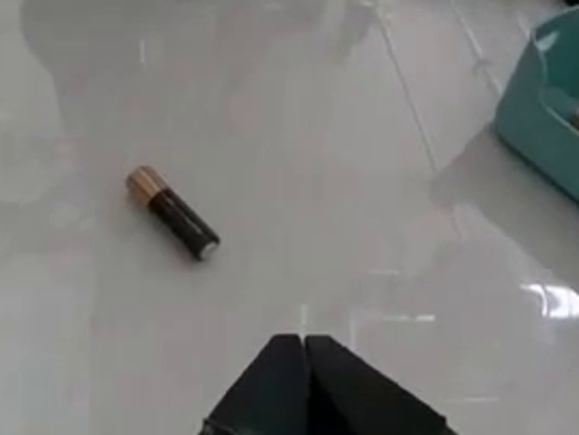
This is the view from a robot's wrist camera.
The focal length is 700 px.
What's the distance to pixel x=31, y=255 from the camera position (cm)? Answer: ~27.1 centimeters
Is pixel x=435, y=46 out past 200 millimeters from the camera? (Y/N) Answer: Y
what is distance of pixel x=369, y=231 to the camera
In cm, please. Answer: ~33.9 centimeters
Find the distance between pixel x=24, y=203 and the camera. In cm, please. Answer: ~28.6 centimeters
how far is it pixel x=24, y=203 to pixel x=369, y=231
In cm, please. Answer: ~15.8 centimeters
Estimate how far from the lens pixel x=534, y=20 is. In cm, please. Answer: ~54.9 centimeters
